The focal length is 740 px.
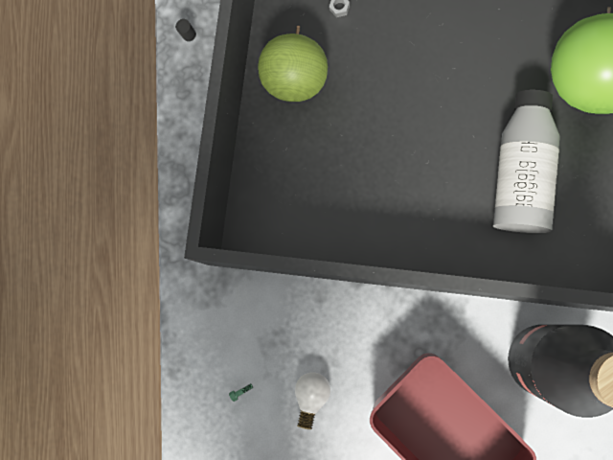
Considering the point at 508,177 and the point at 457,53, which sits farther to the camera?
the point at 457,53

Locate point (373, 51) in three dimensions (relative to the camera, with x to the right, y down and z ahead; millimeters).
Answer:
(60, -161, 663)

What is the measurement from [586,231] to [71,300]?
1.30 m

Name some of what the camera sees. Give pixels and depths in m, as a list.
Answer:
- nut [339,11]: 0.663 m
- cap [186,30]: 0.670 m
- bottle [528,166]: 0.586 m

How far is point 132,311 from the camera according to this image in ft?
5.37

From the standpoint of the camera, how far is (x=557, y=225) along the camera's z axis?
623mm

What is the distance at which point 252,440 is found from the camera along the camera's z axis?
63.7cm

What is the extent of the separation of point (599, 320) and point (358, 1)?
0.35 m

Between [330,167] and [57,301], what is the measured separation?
1.18 m

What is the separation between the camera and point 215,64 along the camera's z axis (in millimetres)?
604

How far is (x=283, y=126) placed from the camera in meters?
0.67

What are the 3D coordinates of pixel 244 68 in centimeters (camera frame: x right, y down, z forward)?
(-5.6, -14.7, 67.4)

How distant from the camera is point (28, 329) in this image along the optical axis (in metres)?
1.66

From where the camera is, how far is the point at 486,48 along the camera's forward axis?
65.0 centimetres

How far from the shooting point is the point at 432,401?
0.62 m

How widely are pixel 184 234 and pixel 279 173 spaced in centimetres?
10.2
